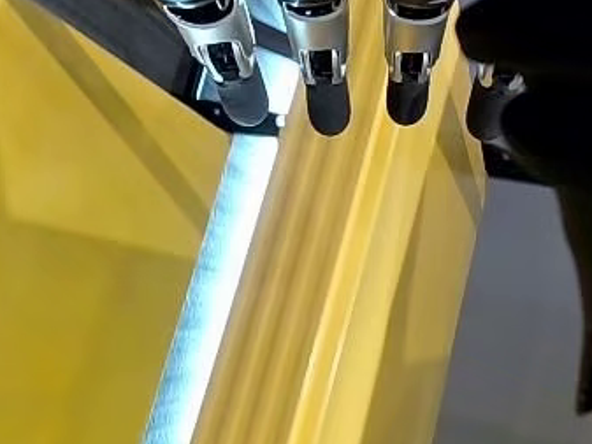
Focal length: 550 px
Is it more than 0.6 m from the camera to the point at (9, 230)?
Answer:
No.
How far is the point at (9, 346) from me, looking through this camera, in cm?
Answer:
44.4 cm.
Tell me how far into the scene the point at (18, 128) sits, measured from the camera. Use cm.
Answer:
That's 41.7 cm.
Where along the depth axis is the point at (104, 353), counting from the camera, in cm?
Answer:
That's 54.3 cm.
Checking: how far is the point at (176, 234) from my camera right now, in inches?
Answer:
Approximately 24.3 in.
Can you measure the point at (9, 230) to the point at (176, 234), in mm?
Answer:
roughly 208 mm
